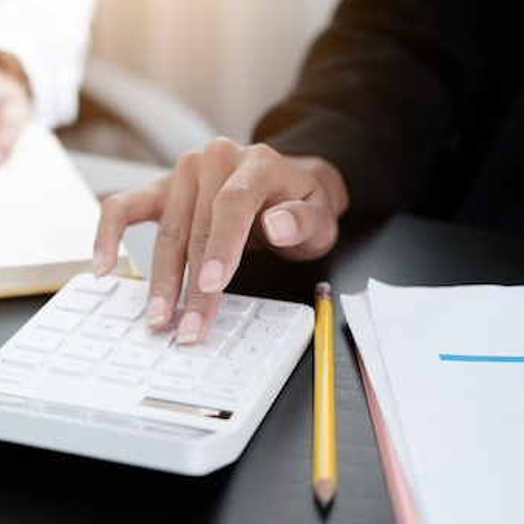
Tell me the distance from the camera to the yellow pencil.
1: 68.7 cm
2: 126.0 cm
1: 68.7 cm
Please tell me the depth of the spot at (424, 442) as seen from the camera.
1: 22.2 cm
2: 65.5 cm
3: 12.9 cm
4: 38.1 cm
2: 65.5 cm
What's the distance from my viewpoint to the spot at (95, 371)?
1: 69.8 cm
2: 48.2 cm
1: 69.8 cm
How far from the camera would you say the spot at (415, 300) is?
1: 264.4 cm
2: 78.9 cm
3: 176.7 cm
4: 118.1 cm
2: 78.9 cm
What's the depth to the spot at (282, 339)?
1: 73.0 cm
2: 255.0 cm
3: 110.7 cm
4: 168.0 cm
1: 73.0 cm
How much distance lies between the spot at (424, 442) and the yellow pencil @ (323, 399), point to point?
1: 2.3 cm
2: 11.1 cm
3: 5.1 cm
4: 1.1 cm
3: 5.1 cm
